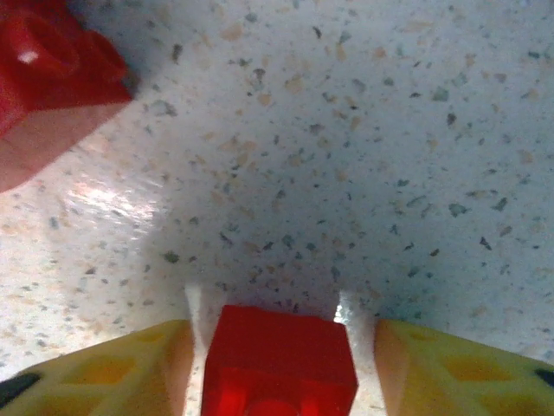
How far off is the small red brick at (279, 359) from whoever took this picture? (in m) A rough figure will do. Roughly 0.07 m
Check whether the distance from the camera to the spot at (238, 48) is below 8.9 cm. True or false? True
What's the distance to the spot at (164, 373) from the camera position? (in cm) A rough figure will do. Roughly 7 cm
